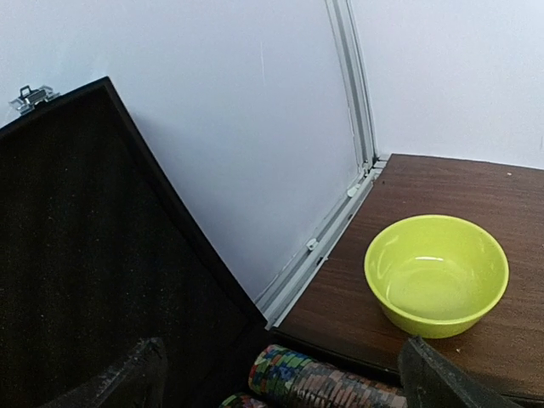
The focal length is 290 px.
### depth of the green bowl at pixel (x=435, y=274)
A) 22.7 cm
B) 11.1 cm
C) 2.7 cm
D) 5.4 cm
A

### From this vantage point, how far off is the spot at pixel (x=149, y=118)?
A) 40.0 cm
B) 84.2 cm
C) 19.0 cm
C

### Distance from the green bowl at pixel (x=435, y=274) to the spot at pixel (x=203, y=226)?
A) 21.2 cm
B) 11.7 cm
A

### Which would the camera see as farther away: the spot at pixel (x=263, y=73) or the spot at pixel (x=408, y=168)?
A) the spot at pixel (x=408, y=168)
B) the spot at pixel (x=263, y=73)
A

### Estimate, in the real 3D scene, the distance from the spot at pixel (x=149, y=118) to the spot at pixel (x=263, y=73).
A) 3.1 cm
B) 6.6 cm
C) 1.4 cm
D) 14.1 cm
D

### Estimate depth: the spot at pixel (x=106, y=349).
A) 12.9 cm
B) 3.4 cm
C) 6.6 cm
A

### is the spot at pixel (x=437, y=297) closer than 10 cm to the camera
A) Yes
B) No
B

### Where along the depth axis is the spot at pixel (x=203, y=226), counting from the camera?
A) 24.4 cm
B) 13.7 cm
C) 7.7 cm
D) 4.3 cm
A

